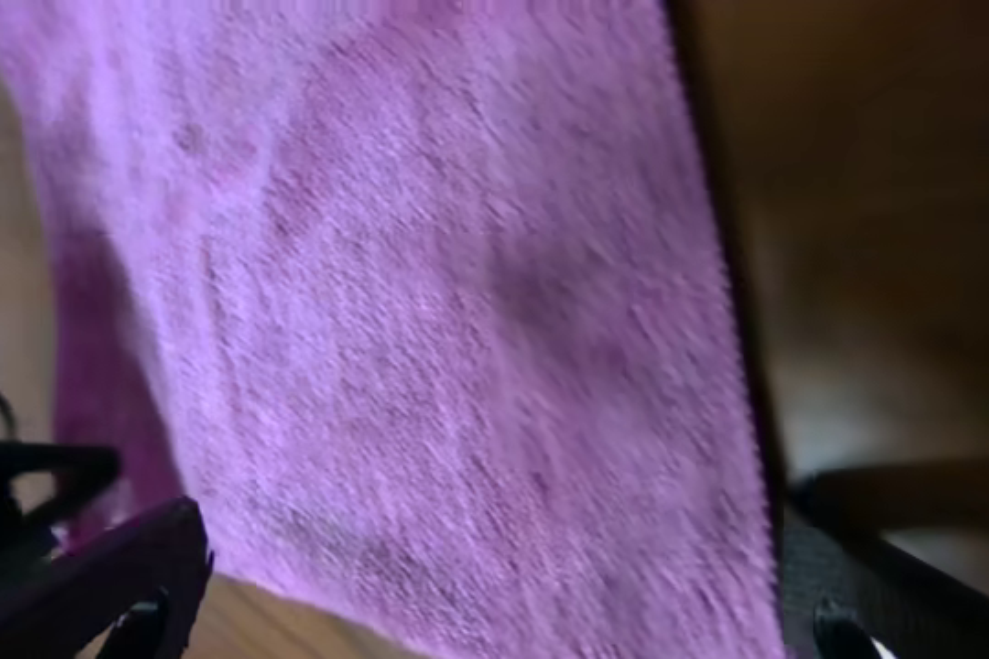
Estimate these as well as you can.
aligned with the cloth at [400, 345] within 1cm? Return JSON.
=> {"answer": false}
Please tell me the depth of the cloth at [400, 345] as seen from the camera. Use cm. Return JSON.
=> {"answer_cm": 14.2}
